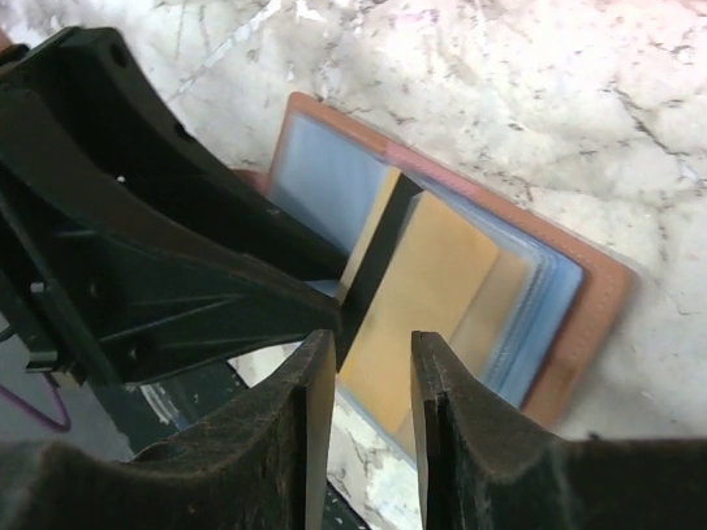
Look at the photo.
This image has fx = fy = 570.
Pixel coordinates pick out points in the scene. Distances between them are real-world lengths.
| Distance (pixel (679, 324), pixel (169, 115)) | 0.180 metres. |
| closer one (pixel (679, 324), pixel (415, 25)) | Pixel (679, 324). |
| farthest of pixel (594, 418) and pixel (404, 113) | Pixel (404, 113). |
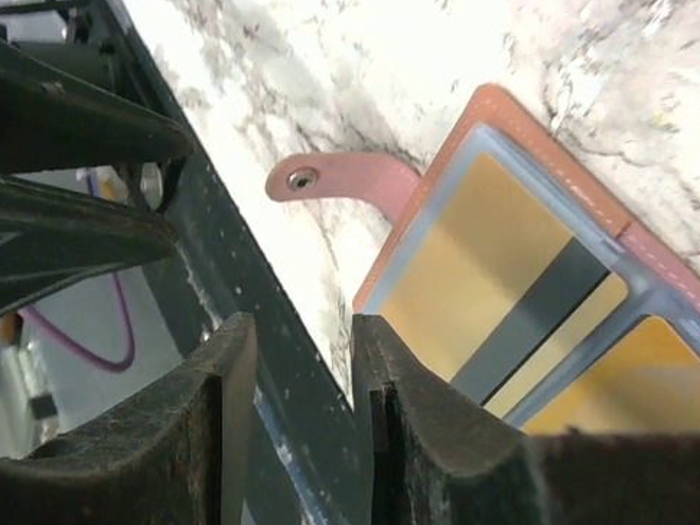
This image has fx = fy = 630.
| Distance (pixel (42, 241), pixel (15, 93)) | 0.038 metres. |
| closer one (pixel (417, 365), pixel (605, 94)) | Pixel (417, 365). |
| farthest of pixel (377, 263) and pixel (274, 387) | Pixel (274, 387). |
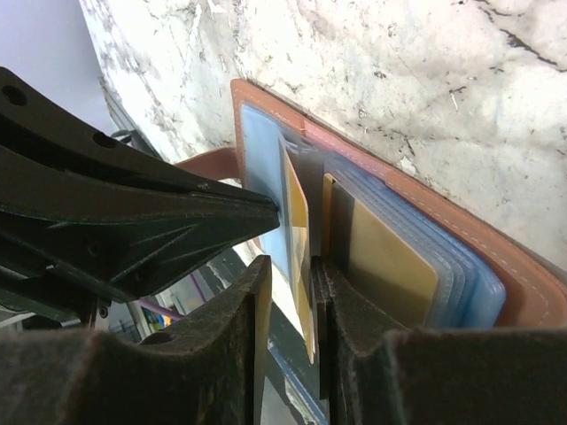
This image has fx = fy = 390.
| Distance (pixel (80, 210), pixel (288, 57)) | 0.093 metres. |
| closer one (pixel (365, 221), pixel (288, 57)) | Pixel (365, 221). |
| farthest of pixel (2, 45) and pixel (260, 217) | Pixel (2, 45). |
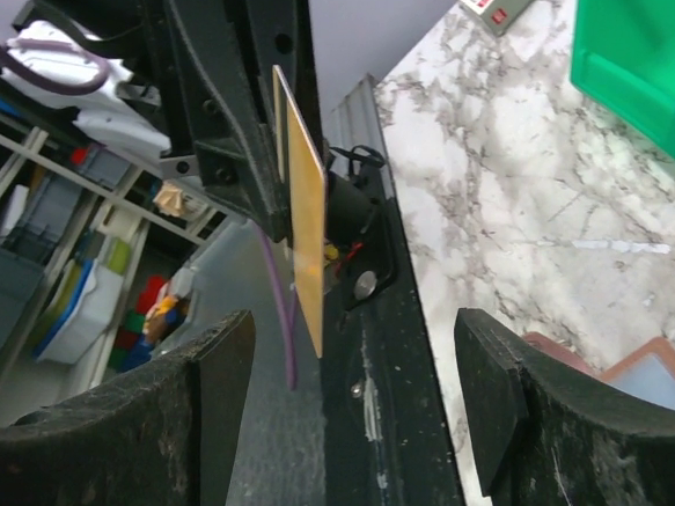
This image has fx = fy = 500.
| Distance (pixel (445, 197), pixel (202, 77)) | 0.300 metres. |
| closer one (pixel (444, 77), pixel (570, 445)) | Pixel (570, 445). |
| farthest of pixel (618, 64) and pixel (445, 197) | Pixel (445, 197). |
